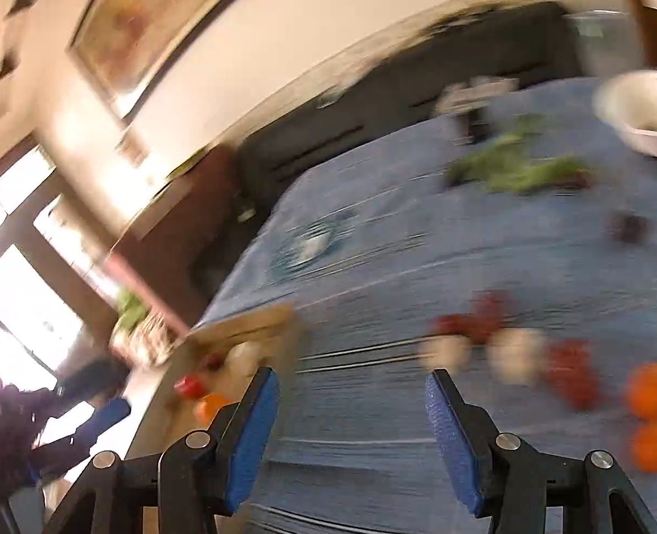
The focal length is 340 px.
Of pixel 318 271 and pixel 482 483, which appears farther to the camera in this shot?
pixel 318 271

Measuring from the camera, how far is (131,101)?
1.92 m

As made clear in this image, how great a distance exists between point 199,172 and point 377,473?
1.83 metres

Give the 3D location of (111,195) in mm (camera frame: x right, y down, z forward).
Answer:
(-2153, -737, 2766)

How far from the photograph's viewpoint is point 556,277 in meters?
0.22

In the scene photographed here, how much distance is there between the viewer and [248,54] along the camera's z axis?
4.981 feet

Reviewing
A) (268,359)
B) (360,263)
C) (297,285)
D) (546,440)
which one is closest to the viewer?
(546,440)

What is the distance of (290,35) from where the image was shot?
54.56 inches

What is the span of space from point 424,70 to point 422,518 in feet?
4.47

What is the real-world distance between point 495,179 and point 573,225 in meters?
0.13

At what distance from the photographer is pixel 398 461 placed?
0.19 m

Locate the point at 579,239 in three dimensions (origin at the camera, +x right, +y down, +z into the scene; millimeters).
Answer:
(209, -27, 224)

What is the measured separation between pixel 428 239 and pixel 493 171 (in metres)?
0.12

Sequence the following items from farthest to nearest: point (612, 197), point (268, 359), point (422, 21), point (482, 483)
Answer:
point (422, 21) > point (268, 359) > point (612, 197) > point (482, 483)

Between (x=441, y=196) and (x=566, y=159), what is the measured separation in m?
0.16

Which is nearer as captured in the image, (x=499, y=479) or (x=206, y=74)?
(x=499, y=479)

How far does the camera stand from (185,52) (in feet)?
5.17

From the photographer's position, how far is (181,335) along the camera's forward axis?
171.2cm

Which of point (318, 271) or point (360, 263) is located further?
point (318, 271)

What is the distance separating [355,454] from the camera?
0.700ft

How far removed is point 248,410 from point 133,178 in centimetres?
305.8

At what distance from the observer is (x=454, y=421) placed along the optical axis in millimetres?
90

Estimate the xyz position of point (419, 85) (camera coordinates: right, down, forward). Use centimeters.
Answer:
(34.4, -71.5, 114.4)
